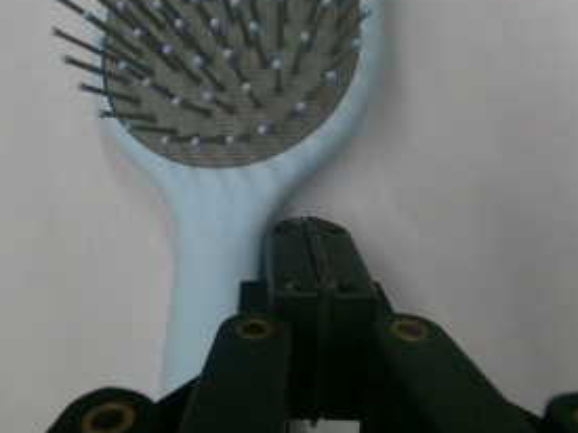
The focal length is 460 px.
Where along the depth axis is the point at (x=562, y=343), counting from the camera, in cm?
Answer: 11.3 centimetres
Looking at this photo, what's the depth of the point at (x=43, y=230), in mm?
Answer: 122 millimetres
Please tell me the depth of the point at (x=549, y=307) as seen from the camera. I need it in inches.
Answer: 4.5 inches
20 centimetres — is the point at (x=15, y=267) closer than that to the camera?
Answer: yes
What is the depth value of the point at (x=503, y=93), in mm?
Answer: 122 millimetres
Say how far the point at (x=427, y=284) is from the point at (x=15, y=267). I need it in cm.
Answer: 11.0 centimetres
